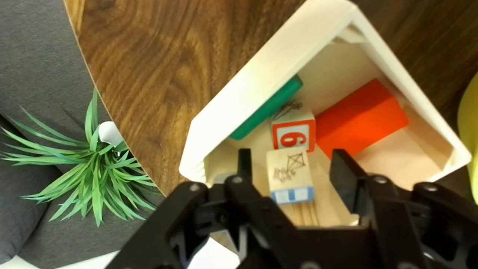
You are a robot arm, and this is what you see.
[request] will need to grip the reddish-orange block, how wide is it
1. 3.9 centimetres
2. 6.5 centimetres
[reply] 1. 3.9 centimetres
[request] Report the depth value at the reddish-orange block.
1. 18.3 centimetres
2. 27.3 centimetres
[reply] 1. 18.3 centimetres
